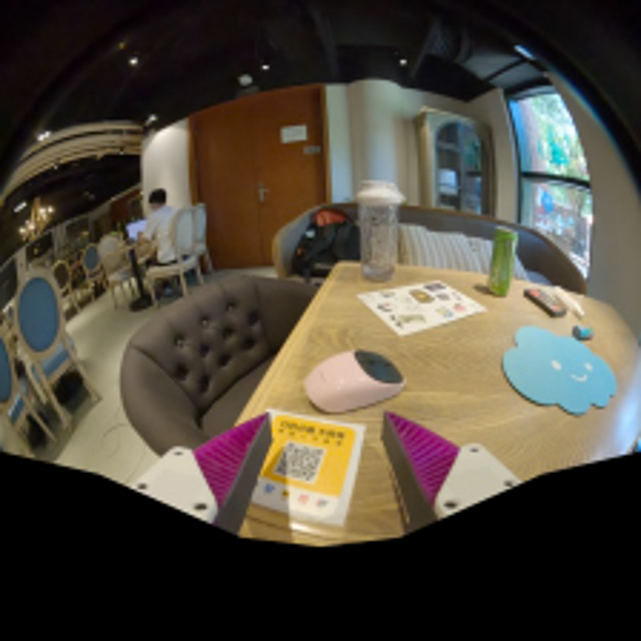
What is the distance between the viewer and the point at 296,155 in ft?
8.462

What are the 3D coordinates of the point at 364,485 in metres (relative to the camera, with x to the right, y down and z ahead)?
(0.035, 0.132, 0.166)

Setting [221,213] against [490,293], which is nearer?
[490,293]

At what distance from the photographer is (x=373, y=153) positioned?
234.5 cm

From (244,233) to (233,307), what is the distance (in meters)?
2.760

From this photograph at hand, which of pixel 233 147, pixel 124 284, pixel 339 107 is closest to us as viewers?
pixel 339 107

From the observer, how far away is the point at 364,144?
232.1 cm

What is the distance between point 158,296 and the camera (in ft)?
8.167

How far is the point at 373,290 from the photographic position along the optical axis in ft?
1.627

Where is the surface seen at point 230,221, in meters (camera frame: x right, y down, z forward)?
(-1.216, -1.317, 3.026)

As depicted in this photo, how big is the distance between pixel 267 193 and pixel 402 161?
5.548 feet

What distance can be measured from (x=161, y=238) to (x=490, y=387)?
2.651m

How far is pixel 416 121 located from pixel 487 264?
217.3 centimetres

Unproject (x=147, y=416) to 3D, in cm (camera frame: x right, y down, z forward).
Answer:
(-29.1, 16.1, 31.8)

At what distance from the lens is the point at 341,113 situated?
2194 mm

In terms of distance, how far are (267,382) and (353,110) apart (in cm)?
318.6

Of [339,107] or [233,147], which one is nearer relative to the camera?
[339,107]

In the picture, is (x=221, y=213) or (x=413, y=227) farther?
(x=221, y=213)

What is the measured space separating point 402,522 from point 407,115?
334.0 centimetres

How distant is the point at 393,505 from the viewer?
146 millimetres

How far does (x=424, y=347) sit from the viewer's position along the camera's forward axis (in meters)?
0.320

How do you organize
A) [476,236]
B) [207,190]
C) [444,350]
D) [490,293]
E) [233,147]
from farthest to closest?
[207,190] → [233,147] → [476,236] → [490,293] → [444,350]

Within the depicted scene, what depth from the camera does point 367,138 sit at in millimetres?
2272
